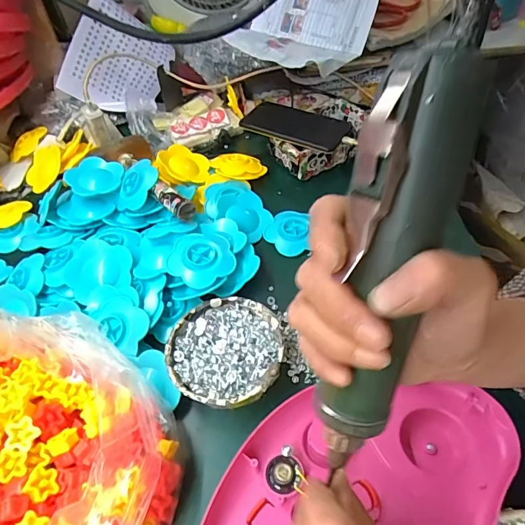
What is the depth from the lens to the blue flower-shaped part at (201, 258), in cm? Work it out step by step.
Opposite edges: (166, 262), (236, 262)
Actual span across the line of sight ≈ 8.2 cm
Apparent span = 236 - 166 = 70 px
Focal length ≈ 410 px
Distance = focal length * actual span / apparent span = 410 * 8.2 / 70 = 48.0 cm
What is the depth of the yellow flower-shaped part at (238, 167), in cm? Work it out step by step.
Opposite edges: (210, 167), (266, 167)
Actual span across the line of sight ≈ 8.6 cm
Apparent span = 266 - 210 = 56 px
Distance = focal length * actual span / apparent span = 410 * 8.6 / 56 = 63.0 cm
